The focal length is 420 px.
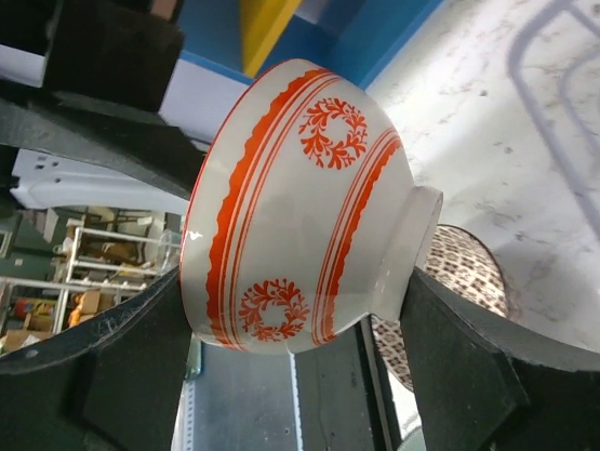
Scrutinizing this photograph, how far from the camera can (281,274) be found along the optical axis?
0.116 meters

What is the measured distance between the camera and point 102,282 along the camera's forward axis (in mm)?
3658

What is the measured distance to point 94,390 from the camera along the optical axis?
0.248 ft

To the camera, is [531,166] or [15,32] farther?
[531,166]

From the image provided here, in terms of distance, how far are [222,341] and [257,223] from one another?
0.044 meters

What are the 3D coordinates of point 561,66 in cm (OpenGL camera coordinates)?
(19.3, 11.7, -30.4)

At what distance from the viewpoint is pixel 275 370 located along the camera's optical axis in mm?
561

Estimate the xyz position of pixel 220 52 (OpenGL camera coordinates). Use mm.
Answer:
(-92, 199, -479)

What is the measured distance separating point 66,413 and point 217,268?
0.055 metres

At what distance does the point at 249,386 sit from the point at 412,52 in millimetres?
488

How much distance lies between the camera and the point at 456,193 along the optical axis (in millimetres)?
366

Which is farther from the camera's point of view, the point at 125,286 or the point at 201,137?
the point at 125,286

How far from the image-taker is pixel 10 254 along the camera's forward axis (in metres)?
4.418

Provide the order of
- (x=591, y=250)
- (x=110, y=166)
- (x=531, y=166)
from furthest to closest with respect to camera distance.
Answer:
(x=531, y=166) > (x=591, y=250) > (x=110, y=166)

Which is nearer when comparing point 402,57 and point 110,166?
point 110,166

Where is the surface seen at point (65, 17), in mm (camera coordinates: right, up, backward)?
(-88, 78, -156)

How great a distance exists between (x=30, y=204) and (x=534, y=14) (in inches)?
19.81

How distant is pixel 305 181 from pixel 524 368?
68mm

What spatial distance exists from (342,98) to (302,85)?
0.042 feet

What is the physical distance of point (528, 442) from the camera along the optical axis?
0.214 ft

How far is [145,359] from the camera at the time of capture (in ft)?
0.324

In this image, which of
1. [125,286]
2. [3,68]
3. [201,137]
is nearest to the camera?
[3,68]

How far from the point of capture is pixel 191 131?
0.839 metres
